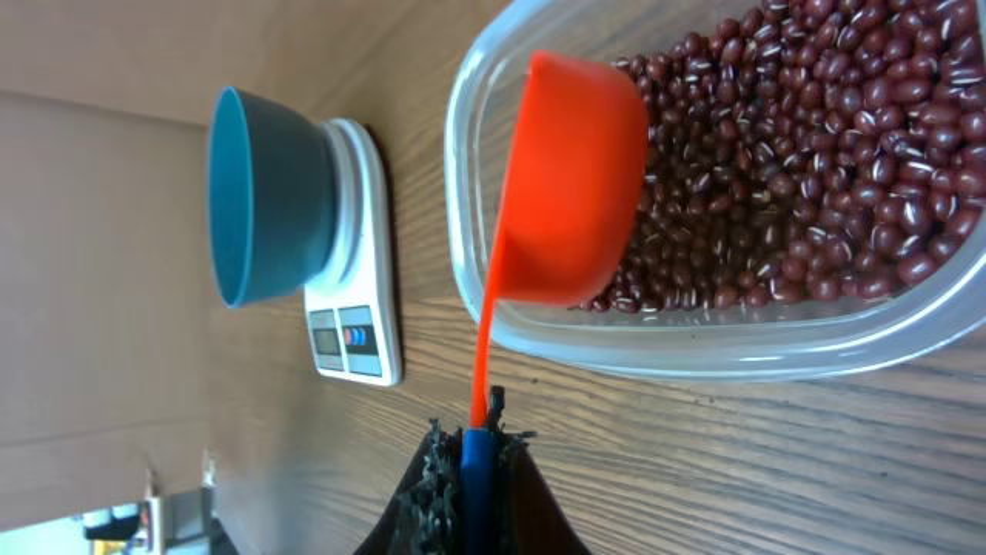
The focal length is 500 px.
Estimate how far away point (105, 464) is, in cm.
96.4
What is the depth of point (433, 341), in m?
0.34
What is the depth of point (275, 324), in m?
0.65
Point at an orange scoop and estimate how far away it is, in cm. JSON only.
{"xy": [580, 136], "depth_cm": 10.3}
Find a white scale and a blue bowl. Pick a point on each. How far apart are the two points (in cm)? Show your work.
White scale: at (350, 315), depth: about 40.5 cm
Blue bowl: at (271, 185), depth: about 32.5 cm
Gap across the image: about 9.5 cm
Depth gap = 40.5 - 32.5 = 8.0 cm
Total distance = sqrt(gap across the image^2 + depth gap^2) = sqrt(9.5^2 + 8.0^2) = 12.4 cm
